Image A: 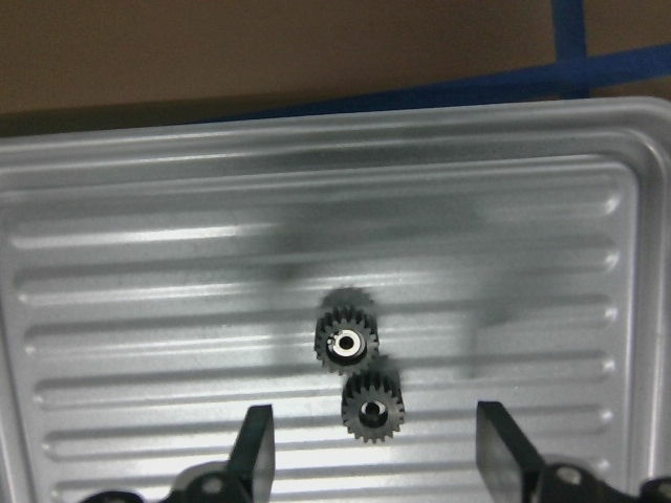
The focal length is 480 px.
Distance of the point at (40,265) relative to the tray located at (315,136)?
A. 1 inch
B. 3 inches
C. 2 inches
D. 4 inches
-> D. 4 inches
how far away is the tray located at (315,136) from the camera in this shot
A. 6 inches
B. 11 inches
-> A. 6 inches
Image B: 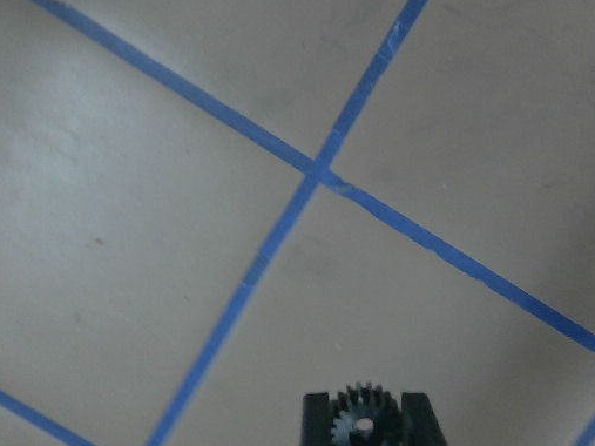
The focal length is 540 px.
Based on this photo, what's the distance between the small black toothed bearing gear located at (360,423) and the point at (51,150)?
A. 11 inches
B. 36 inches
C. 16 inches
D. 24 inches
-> A. 11 inches
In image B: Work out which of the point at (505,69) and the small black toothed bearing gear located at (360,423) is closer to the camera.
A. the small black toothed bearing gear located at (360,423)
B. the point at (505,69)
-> A. the small black toothed bearing gear located at (360,423)
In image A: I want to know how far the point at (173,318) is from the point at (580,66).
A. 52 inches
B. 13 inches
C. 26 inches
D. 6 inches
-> D. 6 inches
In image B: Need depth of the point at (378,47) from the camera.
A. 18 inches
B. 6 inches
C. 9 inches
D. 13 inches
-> D. 13 inches
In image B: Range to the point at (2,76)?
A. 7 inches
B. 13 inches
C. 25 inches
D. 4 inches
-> B. 13 inches
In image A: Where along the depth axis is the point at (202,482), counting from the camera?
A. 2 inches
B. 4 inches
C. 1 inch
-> B. 4 inches
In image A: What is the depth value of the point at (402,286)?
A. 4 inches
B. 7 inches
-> B. 7 inches
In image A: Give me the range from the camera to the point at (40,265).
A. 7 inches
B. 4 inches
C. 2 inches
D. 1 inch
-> A. 7 inches
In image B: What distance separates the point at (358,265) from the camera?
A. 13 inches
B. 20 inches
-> A. 13 inches
